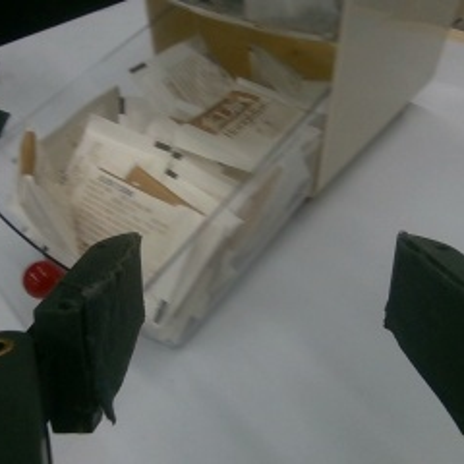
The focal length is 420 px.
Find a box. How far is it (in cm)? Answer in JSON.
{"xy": [374, 62], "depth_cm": 20.3}
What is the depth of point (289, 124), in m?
0.213
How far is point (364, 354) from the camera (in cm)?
19.0
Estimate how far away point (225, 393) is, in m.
0.181
